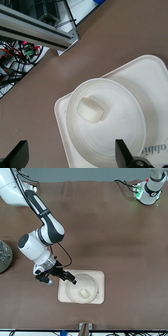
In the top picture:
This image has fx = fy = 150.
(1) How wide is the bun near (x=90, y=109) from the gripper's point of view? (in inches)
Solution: Something like 2.4 inches.
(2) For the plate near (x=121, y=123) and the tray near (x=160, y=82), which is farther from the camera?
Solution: The plate, it's more distant.
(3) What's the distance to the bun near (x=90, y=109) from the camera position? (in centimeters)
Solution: It's about 32.7 centimeters away.
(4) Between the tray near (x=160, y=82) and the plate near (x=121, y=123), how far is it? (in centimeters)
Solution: Looks like 11.7 centimeters.
